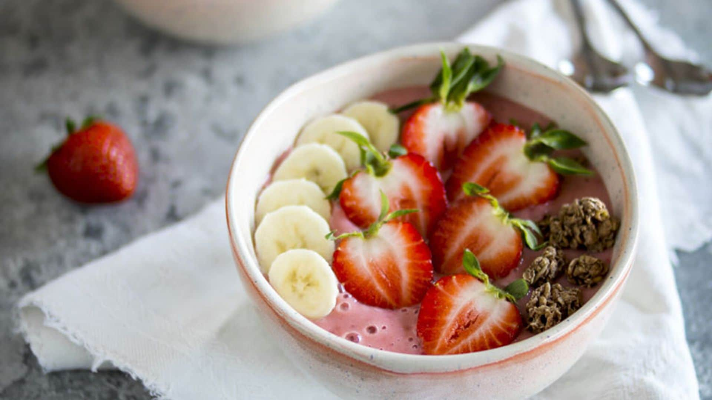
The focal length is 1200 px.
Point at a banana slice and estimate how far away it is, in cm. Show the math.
Pixel: (291, 234)
Edges: (255, 240), (328, 227)
Span in the image = sqrt((328 - 255)^2 + (240 - 227)^2) = 74 px
Actual span ≈ 2.6 cm
Depth = focal length * actual span / span in the image = 1200 * 2.6 / 74 = 42.2 cm
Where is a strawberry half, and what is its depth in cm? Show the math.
Pixel: (515, 165)
Edges: (451, 175), (584, 144)
Span in the image = sqrt((584 - 451)^2 + (175 - 144)^2) = 137 px
Actual span ≈ 5.0 cm
Depth = focal length * actual span / span in the image = 1200 * 5.0 / 137 = 43.8 cm
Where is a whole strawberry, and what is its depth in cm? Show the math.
Pixel: (93, 163)
Edges: (49, 156), (137, 171)
Span in the image = sqrt((137 - 49)^2 + (171 - 156)^2) = 89 px
Actual span ≈ 3.7 cm
Depth = focal length * actual span / span in the image = 1200 * 3.7 / 89 = 49.9 cm
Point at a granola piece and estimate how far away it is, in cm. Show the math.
Pixel: (583, 226)
Edges: (540, 223), (619, 223)
Span in the image = 619 - 540 = 79 px
Actual span ≈ 2.7 cm
Depth = focal length * actual span / span in the image = 1200 * 2.7 / 79 = 41.0 cm
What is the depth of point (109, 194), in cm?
49.0
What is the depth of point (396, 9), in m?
0.591
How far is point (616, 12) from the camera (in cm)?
56.0
